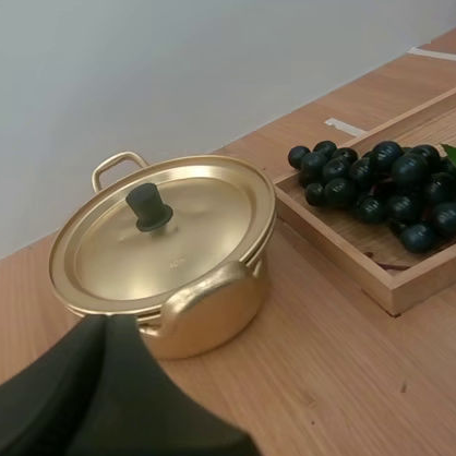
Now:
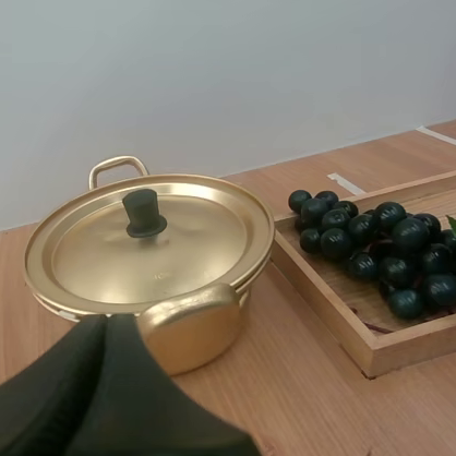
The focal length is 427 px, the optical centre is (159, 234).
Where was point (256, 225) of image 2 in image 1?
[257, 193]
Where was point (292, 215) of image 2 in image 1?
[294, 172]
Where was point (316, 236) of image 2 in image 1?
[320, 188]
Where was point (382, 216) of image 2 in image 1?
[379, 157]
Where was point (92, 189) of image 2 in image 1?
[97, 192]
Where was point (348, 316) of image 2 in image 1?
[363, 262]
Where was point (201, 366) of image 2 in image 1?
[233, 336]
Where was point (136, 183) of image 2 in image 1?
[137, 177]
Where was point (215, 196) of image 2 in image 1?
[214, 173]
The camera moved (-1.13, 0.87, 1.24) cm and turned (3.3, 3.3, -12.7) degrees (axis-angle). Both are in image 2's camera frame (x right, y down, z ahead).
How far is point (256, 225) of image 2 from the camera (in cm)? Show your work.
In image 1: (257, 193)
Lens distortion: small
With the camera's turn undone = (257, 193) rotated by (-3.3, -3.3, 12.7) degrees = (235, 237)
Parallax in x = 235 − 256 = -21 px
Pixels from centre = 235 − 159 = 76 px
Depth = (focal length × move right − pixels from centre × move ahead) ÷ parallax = (427 × (-1.13) − 76 × 1.24) ÷ (-21) = (-482.51 − 94.24) ÷ (-21) = -576.75 ÷ (-21) = 27.5 cm
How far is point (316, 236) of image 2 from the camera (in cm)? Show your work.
In image 1: (320, 188)
Lens distortion: small
With the camera's turn undone = (320, 188) rotated by (-3.3, -3.3, 12.7) degrees = (296, 246)
Parallax in x = 296 − 316 = -20 px
Pixels from centre = 296 − 159 = 137 px
Depth = (focal length × move right − pixels from centre × move ahead) ÷ parallax = (427 × (-1.13) − 137 × 1.24) ÷ (-20) = (-482.51 − 169.88) ÷ (-20) = -652.39 ÷ (-20) = 32.6 cm
